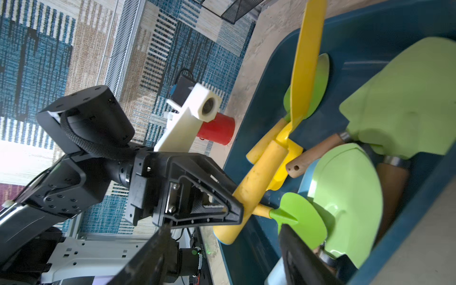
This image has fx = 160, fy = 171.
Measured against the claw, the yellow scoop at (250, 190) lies right.
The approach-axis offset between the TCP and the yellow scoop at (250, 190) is 2.0 in.
